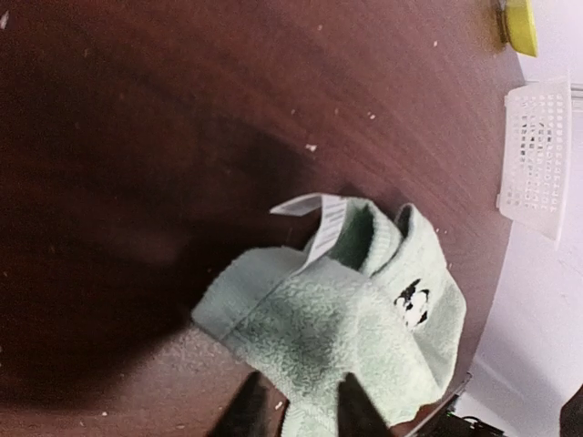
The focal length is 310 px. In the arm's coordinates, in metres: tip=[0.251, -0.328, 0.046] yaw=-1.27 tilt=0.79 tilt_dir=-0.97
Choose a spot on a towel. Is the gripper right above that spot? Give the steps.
Towel: at (375, 311)
Spot straight below the gripper: (302, 386)
Offset right in the picture ≈ 0.037 m
Offset up in the picture ≈ 0.016 m
Picture right, in the arm's axes = (cos(yaw), sin(yaw)) = (cos(-1.27), sin(-1.27)) = (0.296, -0.955)
Picture up, in the arm's axes = (-sin(yaw), cos(yaw)) = (0.955, 0.296)
Move = offset right · picture right + offset up · picture up = 0.037 · (0.296, -0.955) + 0.016 · (0.955, 0.296) = (0.026, -0.031) m
New position = tip + move = (0.251, -0.328) + (0.026, -0.031) = (0.277, -0.359) m
Length of the move = √(0.026² + (-0.031)²) = 0.040 m
Lined up (within 0.02 m)? 0.040 ≥ 0.02, so no
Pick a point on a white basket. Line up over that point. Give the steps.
White basket: at (537, 149)
Spot straight below the gripper: (302, 386)
Offset right in the picture ≈ 0.414 m
Offset up in the picture ≈ 0.108 m
Picture right, in the arm's axes = (cos(yaw), sin(yaw)) = (cos(-1.27), sin(-1.27)) = (0.296, -0.955)
Picture up, in the arm's axes = (-sin(yaw), cos(yaw)) = (0.955, 0.296)
Move = offset right · picture right + offset up · picture up = 0.414 · (0.296, -0.955) + 0.108 · (0.955, 0.296) = (0.226, -0.363) m
New position = tip + move = (0.251, -0.328) + (0.226, -0.363) = (0.477, -0.691) m
Length of the move = √(0.226² + (-0.363)²) = 0.428 m
Lined up before moving (within 0.02 m)? 0.428 ≥ 0.02, so no
